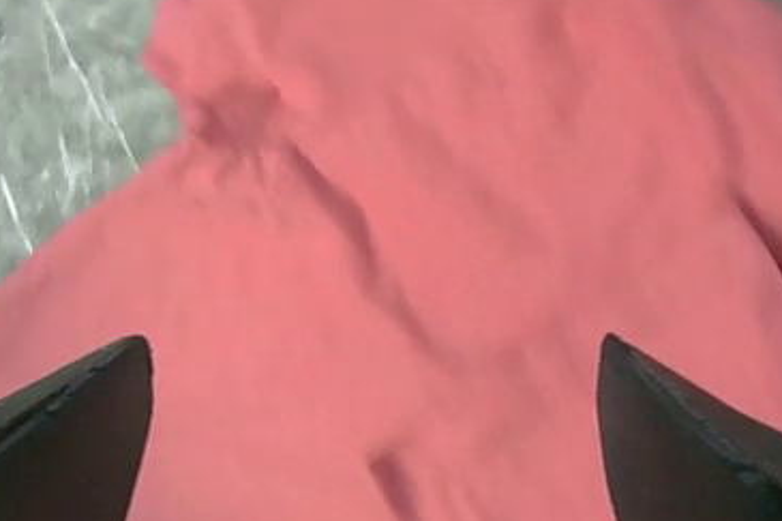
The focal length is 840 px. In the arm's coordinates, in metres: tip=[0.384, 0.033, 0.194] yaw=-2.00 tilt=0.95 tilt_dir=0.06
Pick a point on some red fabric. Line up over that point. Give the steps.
Red fabric: pixel (500, 131)
Where the gripper would land: (672, 276)
Offset right in the picture ≈ -0.068 m
Offset up in the picture ≈ 0.053 m
Picture right, in the arm's axes = (cos(yaw), sin(yaw)) = (cos(-2.00), sin(-2.00)) = (-0.416, -0.909)
Picture up, in the arm's axes = (-sin(yaw), cos(yaw)) = (0.909, -0.416)
Move = offset right · picture right + offset up · picture up = -0.068 · (-0.416, -0.909) + 0.053 · (0.909, -0.416) = (0.076, 0.040) m
Goal = tip + move = (0.384, 0.033) + (0.076, 0.040) = (0.460, 0.073) m
Length of the move = √(0.076² + 0.040²) = 0.086 m
Lined up to begin with (within 0.02 m)? 0.086 ≥ 0.02, so no
